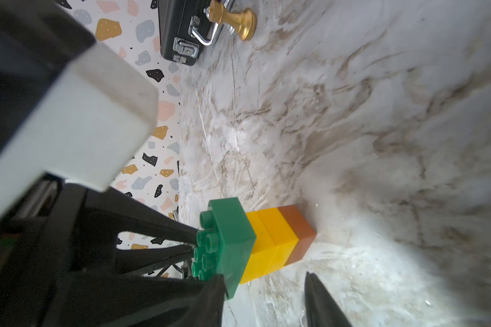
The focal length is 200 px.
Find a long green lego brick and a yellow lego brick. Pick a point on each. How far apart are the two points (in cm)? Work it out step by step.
Long green lego brick: at (227, 234), depth ≈ 10.3 cm
Yellow lego brick: at (283, 236), depth ≈ 13.7 cm
Difference across the image ≈ 3.5 cm
Depth difference = 13.7 - 10.3 = 3.4 cm
Total distance = √(difference across the image² + depth difference²) = √(3.5² + 3.4²) = 4.9 cm
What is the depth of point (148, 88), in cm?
6.1
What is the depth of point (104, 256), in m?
0.117
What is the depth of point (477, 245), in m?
0.080
